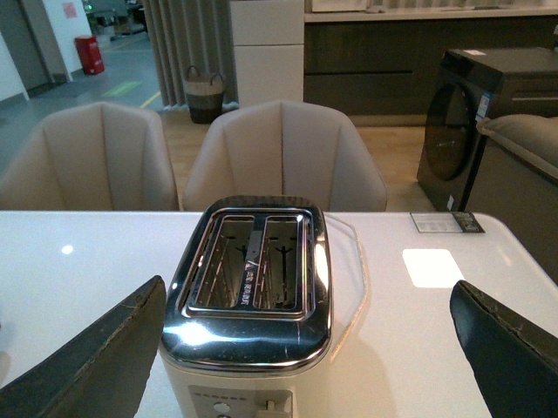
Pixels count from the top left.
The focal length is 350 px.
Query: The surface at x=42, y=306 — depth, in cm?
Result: About 54.4 centimetres from the camera.
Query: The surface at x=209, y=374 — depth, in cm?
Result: About 26.1 centimetres from the camera.
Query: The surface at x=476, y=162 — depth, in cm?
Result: About 164.9 centimetres from the camera.
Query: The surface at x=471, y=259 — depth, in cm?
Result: About 63.0 centimetres from the camera.
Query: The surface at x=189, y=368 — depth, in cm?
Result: About 26.3 centimetres from the camera.
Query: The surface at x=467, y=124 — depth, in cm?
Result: About 170.5 centimetres from the camera.
